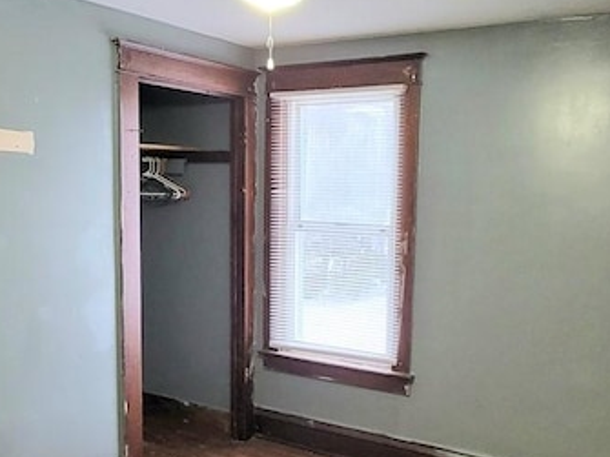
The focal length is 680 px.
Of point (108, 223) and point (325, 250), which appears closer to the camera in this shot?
point (108, 223)

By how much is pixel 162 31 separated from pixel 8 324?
1.64 metres

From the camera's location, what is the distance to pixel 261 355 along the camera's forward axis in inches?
169

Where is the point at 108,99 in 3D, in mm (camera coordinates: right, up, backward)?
(-922, 601, -3292)

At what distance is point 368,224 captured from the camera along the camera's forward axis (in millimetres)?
3866

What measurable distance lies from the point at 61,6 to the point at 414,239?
2.04m

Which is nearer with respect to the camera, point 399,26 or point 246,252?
point 399,26

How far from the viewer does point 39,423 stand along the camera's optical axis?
3012 millimetres

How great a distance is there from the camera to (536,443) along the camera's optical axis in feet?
11.0

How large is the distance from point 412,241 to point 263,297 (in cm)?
108

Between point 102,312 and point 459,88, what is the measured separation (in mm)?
2123

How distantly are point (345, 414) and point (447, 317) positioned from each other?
89 centimetres

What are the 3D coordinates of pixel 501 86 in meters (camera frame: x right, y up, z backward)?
(0.99, 0.71, -3.43)

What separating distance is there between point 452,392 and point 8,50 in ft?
8.79

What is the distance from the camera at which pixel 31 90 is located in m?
2.96

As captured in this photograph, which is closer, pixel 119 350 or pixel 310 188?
pixel 119 350

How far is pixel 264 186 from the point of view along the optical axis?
4.21 metres

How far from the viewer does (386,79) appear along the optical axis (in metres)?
3.72

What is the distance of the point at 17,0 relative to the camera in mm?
2902

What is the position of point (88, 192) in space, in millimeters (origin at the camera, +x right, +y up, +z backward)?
(-1007, 163, -3231)

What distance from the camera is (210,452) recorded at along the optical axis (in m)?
4.04
